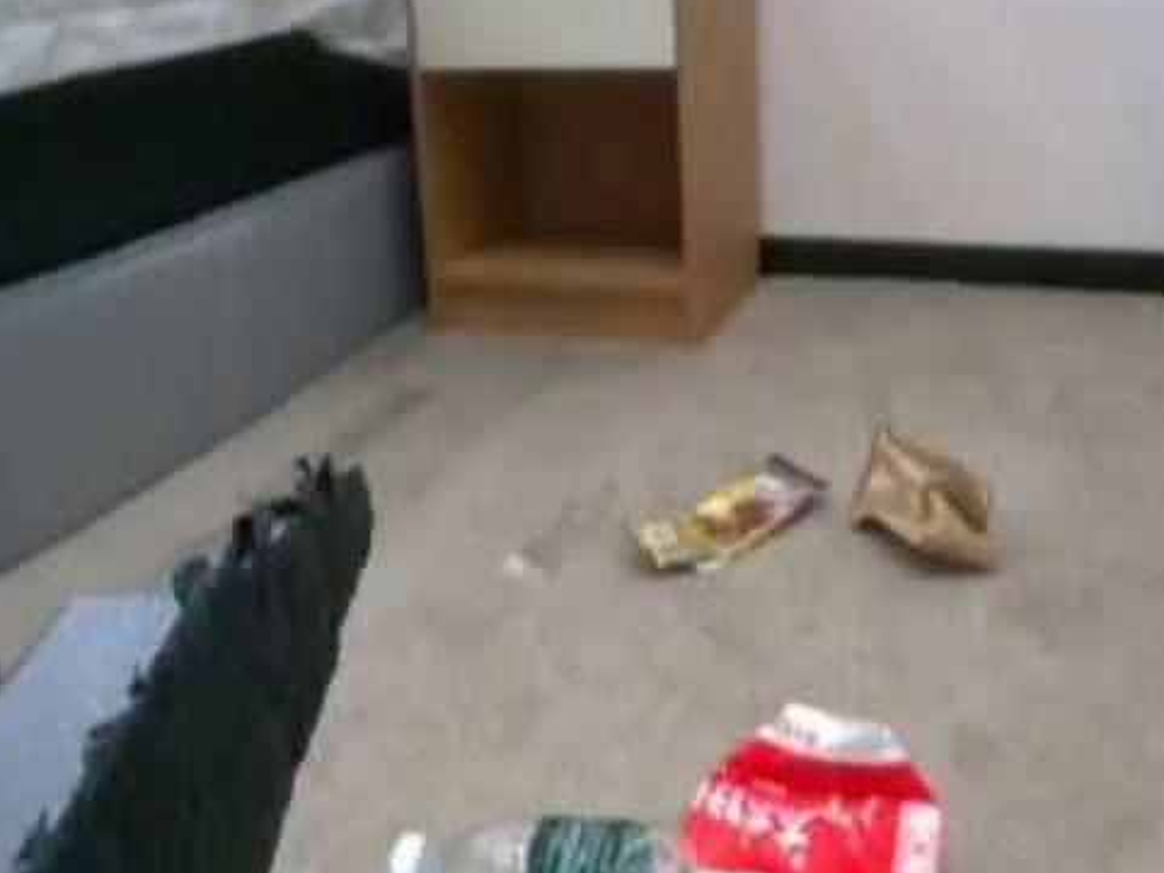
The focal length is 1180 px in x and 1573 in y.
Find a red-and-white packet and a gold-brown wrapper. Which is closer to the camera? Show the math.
Red-and-white packet: pixel (814, 828), depth ≈ 70.3 cm
Gold-brown wrapper: pixel (920, 494), depth ≈ 104.3 cm
Depths: 70.3 < 104.3
Closer: red-and-white packet
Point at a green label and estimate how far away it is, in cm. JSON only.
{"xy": [582, 857], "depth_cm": 63.7}
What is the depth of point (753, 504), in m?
1.127
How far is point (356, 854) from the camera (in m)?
0.747
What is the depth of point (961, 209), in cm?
174.4
